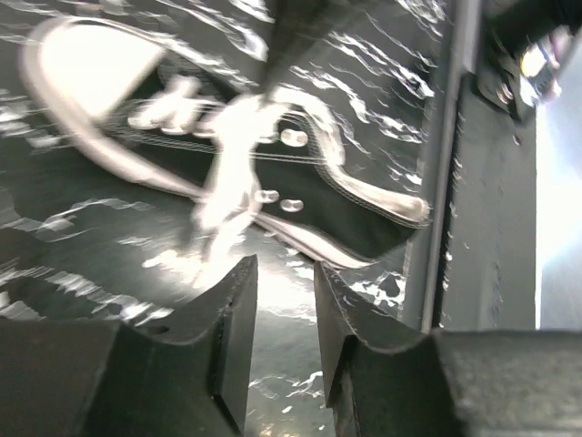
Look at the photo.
(1) I'm trying to tell which is farther from the camera, the surface at (x=77, y=76) or the surface at (x=336, y=297). Answer in JSON.
Solution: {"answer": "surface at (x=77, y=76)"}
(2) Work out whether the surface at (x=352, y=320) or the surface at (x=449, y=149) is the more distant one. Answer in JSON.
Solution: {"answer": "surface at (x=449, y=149)"}
(3) i need the depth for the surface at (x=463, y=216)
[inches] Answer in JSON.
Solution: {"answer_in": 13.6}
